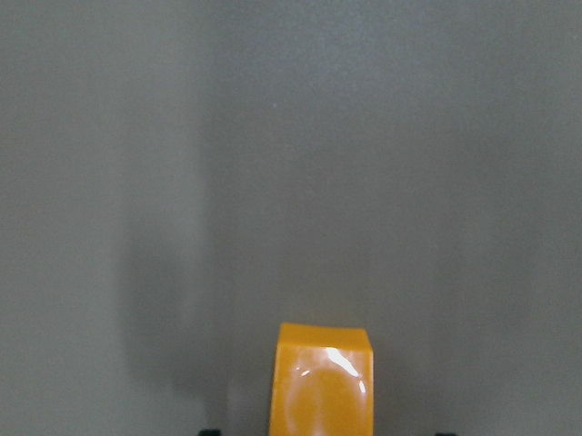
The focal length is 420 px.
- the spot at pixel (315, 26) camera depth: 14.3 cm
- the spot at pixel (272, 195) camera distance: 14.9 cm
- depth reading for the spot at pixel (566, 15): 13.9 cm
- range to the spot at pixel (461, 224): 14.7 cm
- depth at the spot at pixel (435, 14): 14.1 cm
- the spot at pixel (328, 44) depth value: 14.3 cm
- est. distance the spot at pixel (315, 26) to the spot at pixel (566, 15): 8.4 cm
- the spot at pixel (327, 371) depth estimate: 13.1 cm
